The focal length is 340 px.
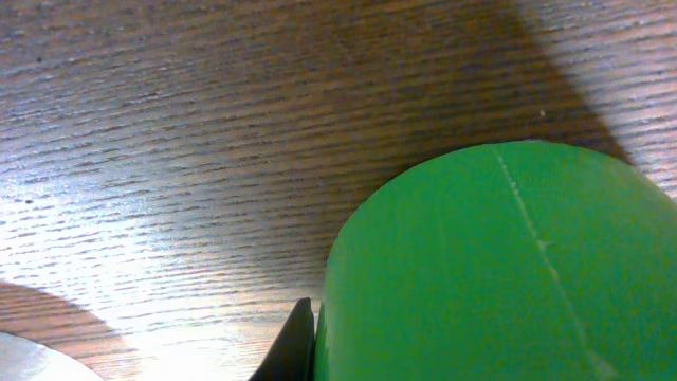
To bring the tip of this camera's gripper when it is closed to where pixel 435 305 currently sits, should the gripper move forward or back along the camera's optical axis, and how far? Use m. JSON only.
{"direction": "back", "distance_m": 0.042}

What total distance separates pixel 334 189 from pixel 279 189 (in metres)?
0.01

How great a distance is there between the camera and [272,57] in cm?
6.4

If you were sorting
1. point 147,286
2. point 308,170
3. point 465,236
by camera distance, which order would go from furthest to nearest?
point 147,286 → point 308,170 → point 465,236

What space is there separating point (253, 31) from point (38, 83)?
1.70 inches

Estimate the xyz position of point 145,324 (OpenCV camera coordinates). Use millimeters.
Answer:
(-63, 45, 113)

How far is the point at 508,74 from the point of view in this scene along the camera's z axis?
67 millimetres

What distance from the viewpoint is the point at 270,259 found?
0.10 meters

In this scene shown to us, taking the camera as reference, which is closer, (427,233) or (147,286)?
(427,233)

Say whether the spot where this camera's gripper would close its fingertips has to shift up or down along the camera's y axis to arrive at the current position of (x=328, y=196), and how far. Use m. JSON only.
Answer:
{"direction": "up", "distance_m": 0.033}

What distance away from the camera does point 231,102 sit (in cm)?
6.9

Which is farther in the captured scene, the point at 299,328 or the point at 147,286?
the point at 147,286

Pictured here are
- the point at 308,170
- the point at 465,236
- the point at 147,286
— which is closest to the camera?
the point at 465,236

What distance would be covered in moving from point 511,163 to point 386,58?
0.105ft

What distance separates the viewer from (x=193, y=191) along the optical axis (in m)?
0.08

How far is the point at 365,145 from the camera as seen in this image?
76mm

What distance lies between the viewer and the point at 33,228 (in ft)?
0.28

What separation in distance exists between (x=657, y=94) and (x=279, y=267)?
96 mm

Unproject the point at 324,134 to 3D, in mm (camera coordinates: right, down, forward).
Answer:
(-2, -12, 74)

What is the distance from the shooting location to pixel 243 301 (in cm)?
10.7

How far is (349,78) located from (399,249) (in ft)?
0.11

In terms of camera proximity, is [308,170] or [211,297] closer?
[308,170]

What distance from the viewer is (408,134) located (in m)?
0.07

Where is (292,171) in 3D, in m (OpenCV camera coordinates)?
(-0.010, -0.004, 0.079)

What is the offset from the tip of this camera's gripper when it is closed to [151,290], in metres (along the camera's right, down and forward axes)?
(-0.055, -0.005, 0.007)

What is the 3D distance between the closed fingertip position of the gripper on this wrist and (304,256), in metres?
0.02

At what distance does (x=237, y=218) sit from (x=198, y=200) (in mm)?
10
